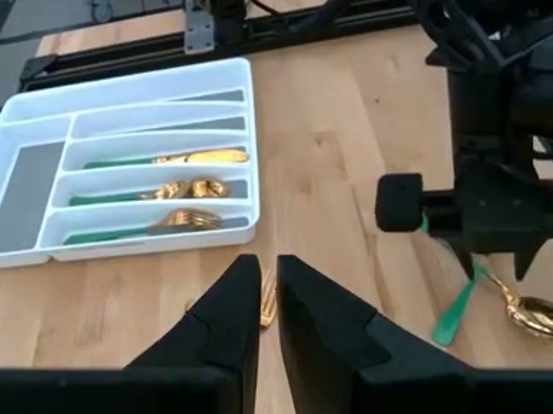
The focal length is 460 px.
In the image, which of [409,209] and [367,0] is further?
[367,0]

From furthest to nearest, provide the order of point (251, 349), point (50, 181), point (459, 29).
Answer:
point (50, 181), point (459, 29), point (251, 349)

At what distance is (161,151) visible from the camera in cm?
63.3

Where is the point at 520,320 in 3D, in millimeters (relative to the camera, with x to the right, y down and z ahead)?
(223, 105, 449)

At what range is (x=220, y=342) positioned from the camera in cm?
6.5

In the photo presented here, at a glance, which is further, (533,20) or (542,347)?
(542,347)

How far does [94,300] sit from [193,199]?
162 mm

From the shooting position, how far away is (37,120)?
656 millimetres

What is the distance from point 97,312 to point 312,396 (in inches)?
18.88

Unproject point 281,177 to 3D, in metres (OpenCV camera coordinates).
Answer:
(0.004, -0.038, 0.590)

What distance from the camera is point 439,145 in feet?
1.953

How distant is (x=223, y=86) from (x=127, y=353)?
41.5 cm

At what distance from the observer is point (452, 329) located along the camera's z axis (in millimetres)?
457

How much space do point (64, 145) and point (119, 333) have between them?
0.324 metres

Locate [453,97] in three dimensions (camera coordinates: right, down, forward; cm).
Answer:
(12.8, -8.0, 34.9)

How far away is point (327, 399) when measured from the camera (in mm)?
72

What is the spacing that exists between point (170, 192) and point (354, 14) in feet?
1.485

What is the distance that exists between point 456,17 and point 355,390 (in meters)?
0.302

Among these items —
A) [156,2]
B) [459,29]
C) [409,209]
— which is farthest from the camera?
[156,2]

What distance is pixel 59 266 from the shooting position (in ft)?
1.776

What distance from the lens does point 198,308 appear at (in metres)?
0.076

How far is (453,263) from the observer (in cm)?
50.0

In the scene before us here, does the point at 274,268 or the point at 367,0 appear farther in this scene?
the point at 367,0
